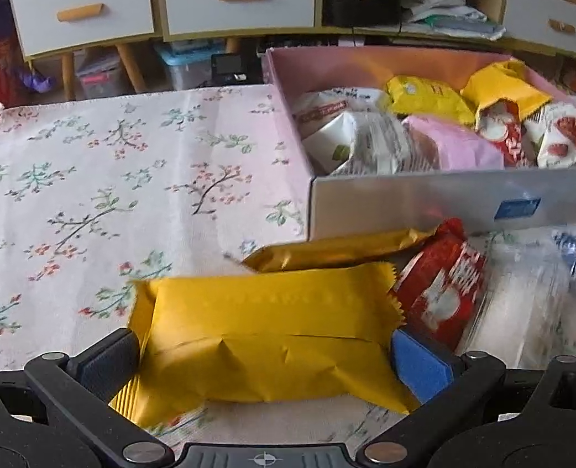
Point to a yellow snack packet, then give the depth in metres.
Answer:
(271, 327), 0.134 metres

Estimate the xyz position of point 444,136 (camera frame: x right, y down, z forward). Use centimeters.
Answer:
(9.0, -5.5, 21.9)

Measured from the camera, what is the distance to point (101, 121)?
31.5 cm

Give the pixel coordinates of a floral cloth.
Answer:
(72, 194)

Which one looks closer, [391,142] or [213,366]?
[213,366]

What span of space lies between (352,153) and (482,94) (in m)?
0.160

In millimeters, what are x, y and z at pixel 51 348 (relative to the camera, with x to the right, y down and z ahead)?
(-109, 54, 164)

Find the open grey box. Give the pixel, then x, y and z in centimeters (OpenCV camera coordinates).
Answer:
(476, 197), at (9.8, -1.9, 19.8)

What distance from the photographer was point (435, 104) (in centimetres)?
28.0

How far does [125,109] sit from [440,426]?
13.45 inches

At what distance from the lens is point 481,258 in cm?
16.9

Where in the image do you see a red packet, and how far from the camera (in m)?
[445, 288], 0.163 m

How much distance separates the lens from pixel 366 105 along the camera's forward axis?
11.32 inches

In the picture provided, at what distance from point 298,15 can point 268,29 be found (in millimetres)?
79

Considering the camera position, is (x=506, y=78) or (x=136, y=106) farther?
(x=136, y=106)

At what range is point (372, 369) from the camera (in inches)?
5.00

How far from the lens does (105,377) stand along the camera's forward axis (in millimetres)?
103

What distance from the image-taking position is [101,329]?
17.5 cm

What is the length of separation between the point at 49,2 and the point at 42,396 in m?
1.021

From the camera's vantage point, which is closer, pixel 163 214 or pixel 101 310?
pixel 101 310

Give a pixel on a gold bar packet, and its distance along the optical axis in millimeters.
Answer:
(338, 250), 168 millimeters

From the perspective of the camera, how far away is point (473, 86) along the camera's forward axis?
0.303 meters
